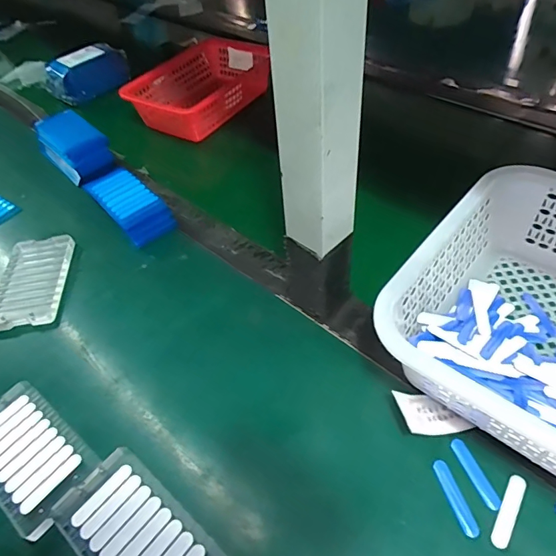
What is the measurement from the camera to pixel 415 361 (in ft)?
1.080

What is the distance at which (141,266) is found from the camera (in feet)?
1.639

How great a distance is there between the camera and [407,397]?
350mm

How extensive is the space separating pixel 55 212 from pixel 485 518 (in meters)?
0.629

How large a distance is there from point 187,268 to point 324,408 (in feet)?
0.705

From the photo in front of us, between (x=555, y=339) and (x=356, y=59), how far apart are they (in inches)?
11.65

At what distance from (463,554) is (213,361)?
9.62 inches

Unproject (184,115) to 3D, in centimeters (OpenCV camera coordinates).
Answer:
(-13.2, -22.9, 62.5)

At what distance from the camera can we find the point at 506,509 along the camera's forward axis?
0.307m

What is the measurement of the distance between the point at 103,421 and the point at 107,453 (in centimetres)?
3.2

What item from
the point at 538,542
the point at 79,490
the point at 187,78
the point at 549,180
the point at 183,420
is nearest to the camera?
the point at 538,542

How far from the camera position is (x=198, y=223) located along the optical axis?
0.536 meters

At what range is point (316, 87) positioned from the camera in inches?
10.02

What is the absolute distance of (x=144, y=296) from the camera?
0.470m

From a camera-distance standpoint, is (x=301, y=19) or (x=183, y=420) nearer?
(x=301, y=19)

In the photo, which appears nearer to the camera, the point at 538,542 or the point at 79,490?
the point at 538,542

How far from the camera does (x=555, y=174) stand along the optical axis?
413 mm

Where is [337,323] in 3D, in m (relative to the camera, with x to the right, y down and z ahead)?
(0.055, 0.042, 0.417)

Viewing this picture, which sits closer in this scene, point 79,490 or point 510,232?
point 79,490

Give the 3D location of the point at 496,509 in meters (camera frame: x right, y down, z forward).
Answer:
(0.152, 0.160, 0.308)

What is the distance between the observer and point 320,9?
0.724 feet

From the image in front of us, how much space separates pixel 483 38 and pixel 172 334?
133.5cm

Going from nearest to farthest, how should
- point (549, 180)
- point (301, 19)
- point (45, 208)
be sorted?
1. point (301, 19)
2. point (549, 180)
3. point (45, 208)
